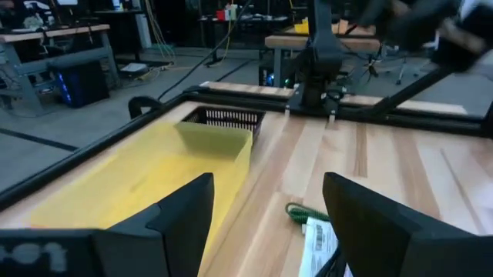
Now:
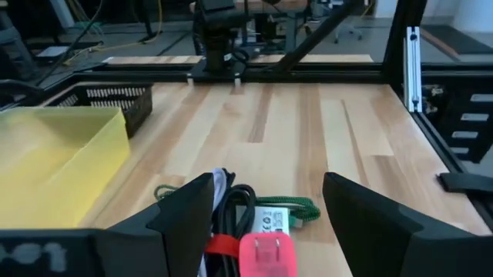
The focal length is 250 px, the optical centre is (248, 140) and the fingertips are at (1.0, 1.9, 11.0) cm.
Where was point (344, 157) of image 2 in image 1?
[455, 204]
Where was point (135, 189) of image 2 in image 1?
[261, 202]
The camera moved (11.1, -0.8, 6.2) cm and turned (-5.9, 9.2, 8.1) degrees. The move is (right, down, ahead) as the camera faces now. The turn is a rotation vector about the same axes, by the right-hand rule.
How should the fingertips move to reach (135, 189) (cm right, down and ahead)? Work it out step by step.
Match in image 1: (261, 202)
Lens distortion: small
Corrected for the turn = (261, 202) rotated by (5.9, -9.2, -8.1) degrees = (228, 176)
Shift in x = 228 - 135 = 93 px
Pixels from centre = 228 - 248 = -20 px
Depth = (focal length * move right - pixels from centre * move ahead) / shift = (250 * 11.1 - (-20) * 6.2) / 93 = (2775 - (-124)) / 93 = 2899 / 93 = 31.2 cm
Right of the camera = (x - centre x) * depth / focal length = (135 - 248) * 31.2 / 250 = -14.1 cm
Down from the camera = (y - centre y) * depth / focal length = (189 - 140) * 31.2 / 250 = 6.1 cm
From the fingertips = (right, down, depth) - fingertips = (-14.1, 6.1, 31.2) - (1.0, 1.9, 11.0) = (-15.1, 4.2, 20.2) cm
Would the fingertips close on that exact spot? no
